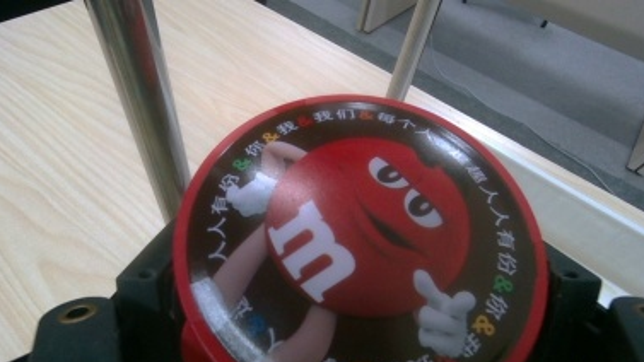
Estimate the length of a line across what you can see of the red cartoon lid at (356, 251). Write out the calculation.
Real size ≈ 7.0 cm
Opposite edges: (175, 251), (544, 251)
Size in the image = 544 - 175 = 369 px
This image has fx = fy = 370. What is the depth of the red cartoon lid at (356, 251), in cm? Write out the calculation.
Distance from the camera = focal length · real size / size in the image = 370 · 7.0 / 369 = 7.0 cm
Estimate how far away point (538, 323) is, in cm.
6.5
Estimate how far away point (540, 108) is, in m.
1.594
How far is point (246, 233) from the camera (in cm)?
6.8
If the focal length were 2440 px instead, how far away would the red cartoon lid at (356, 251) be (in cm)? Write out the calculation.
Distance from the camera = focal length · real size / size in the image = 2440 · 7.0 / 369 = 46.3 cm
